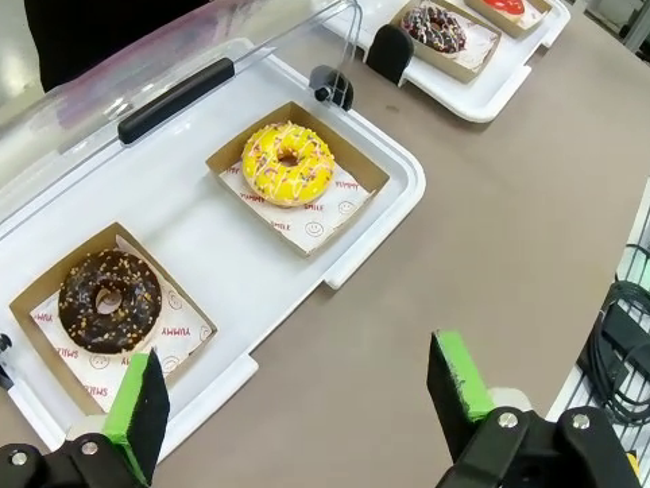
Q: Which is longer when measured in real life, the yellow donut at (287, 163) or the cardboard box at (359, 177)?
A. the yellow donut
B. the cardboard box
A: B
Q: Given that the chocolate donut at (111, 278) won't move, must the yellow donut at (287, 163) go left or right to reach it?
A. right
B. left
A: B
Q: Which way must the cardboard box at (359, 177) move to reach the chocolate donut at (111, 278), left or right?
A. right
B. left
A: B
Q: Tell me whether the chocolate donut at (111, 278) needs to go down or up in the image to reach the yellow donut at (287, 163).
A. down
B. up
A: B
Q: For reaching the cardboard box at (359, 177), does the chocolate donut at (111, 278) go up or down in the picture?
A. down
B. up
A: B
